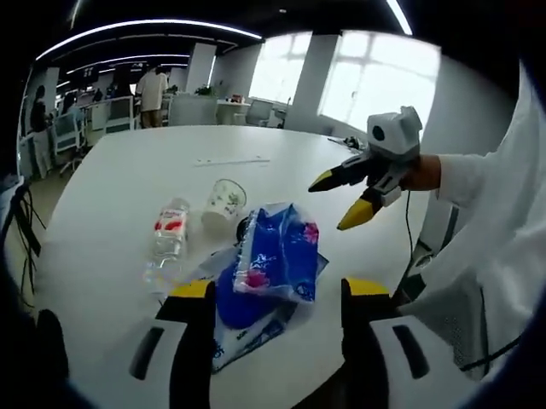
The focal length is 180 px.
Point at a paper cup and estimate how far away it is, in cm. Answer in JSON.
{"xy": [226, 202], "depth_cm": 28.8}
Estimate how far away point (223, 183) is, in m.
0.31
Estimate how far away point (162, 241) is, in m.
0.19
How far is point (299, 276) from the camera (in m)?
0.23
